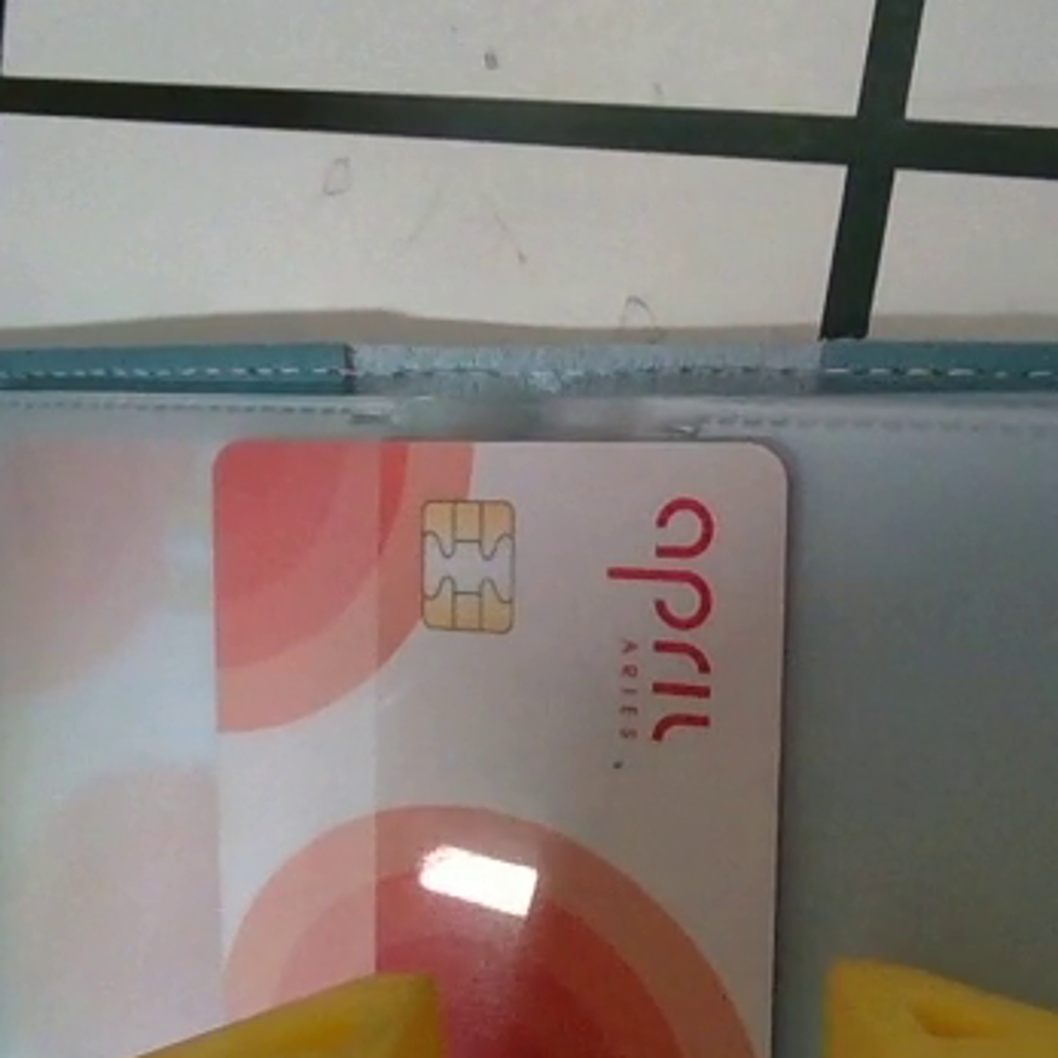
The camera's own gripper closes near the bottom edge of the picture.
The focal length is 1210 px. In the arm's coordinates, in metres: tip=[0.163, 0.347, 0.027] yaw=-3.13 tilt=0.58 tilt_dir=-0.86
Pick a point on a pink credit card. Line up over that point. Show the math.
Pink credit card: at (501, 654)
Spot straight below the gripper: (662, 1000)
Error right in the image ≈ -0.014 m
Error up in the image ≈ 0.029 m
Image right, in the arm's axes = (cos(yaw), sin(yaw)) = (cos(-3.13), sin(-3.13)) = (-1.000, -0.012)
Image up, in the arm's axes = (-sin(yaw), cos(yaw)) = (0.012, -1.000)
Move = error right × image right + error up × image up = -0.014 × (-1.000, -0.012) + 0.029 × (0.012, -1.000) = (0.014, -0.029) m
Goal = tip + move = (0.163, 0.347) + (0.014, -0.029) = (0.177, 0.318) m
Length of the move = √(0.014² + (-0.029)²) = 0.032 m
Already lined up (within 0.02 m)? 0.032 ≥ 0.02, so no
